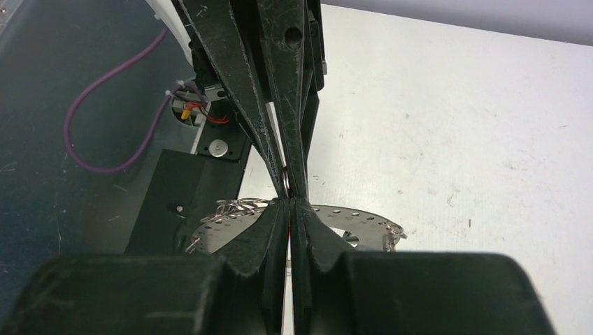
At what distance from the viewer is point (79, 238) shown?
1.396 feet

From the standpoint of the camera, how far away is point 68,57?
538mm

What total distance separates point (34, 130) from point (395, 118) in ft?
1.936

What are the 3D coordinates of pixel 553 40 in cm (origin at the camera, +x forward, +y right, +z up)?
(58.2, 50.3, 24.5)

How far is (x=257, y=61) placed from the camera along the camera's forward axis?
0.145 m

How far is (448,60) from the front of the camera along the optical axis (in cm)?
55.7

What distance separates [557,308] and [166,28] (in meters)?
0.762

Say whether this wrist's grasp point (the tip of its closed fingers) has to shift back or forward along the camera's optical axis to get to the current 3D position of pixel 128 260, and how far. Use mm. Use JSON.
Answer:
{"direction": "back", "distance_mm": 116}

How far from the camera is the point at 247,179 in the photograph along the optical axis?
463mm

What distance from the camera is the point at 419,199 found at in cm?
45.9

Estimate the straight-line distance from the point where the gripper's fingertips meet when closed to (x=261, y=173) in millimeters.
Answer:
321

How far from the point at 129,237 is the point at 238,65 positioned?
386mm

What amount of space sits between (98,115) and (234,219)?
17.69 inches

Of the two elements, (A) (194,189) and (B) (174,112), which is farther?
(B) (174,112)

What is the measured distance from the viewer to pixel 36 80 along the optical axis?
519 millimetres

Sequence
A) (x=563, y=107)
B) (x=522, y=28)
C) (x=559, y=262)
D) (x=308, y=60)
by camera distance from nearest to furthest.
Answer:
(x=308, y=60) < (x=559, y=262) < (x=563, y=107) < (x=522, y=28)

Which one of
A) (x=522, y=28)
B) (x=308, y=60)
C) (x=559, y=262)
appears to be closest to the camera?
(x=308, y=60)

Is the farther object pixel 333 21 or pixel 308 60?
pixel 333 21

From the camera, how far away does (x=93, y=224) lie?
1.420ft

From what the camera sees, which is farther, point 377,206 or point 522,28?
point 522,28

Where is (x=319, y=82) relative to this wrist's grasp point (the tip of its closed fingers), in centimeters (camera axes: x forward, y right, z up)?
(4.3, 1.9, 7.2)

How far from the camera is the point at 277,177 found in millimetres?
149

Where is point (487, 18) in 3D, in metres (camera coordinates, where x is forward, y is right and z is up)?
(0.587, 0.377, 0.291)

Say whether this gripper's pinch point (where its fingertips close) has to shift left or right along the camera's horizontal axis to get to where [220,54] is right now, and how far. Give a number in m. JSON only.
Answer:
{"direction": "left", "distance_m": 0.030}

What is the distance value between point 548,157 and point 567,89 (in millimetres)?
153

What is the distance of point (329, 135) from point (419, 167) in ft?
0.490

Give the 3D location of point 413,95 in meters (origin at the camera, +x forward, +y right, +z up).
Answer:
(0.527, 0.208, 0.125)
